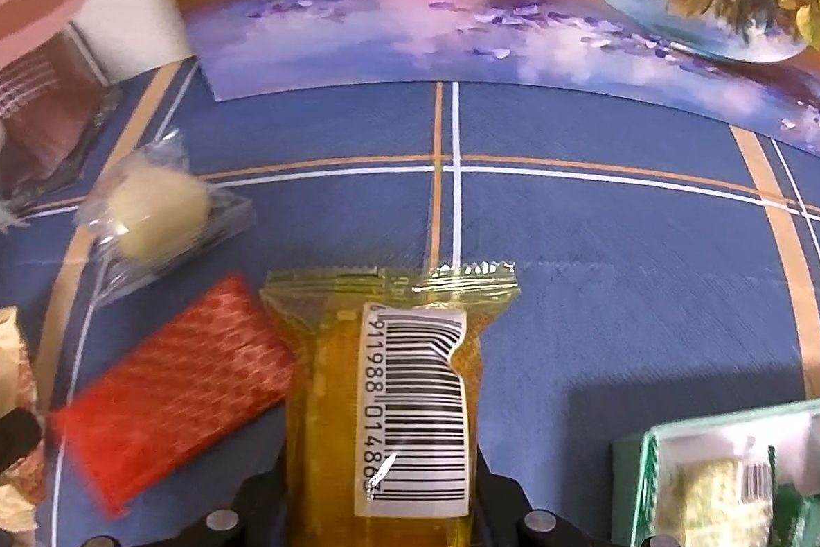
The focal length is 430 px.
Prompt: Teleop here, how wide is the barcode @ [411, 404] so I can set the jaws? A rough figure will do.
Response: 1 inch

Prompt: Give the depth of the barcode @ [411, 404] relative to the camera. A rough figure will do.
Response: Around 3 inches.

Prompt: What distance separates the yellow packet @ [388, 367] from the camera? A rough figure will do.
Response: Around 4 inches.

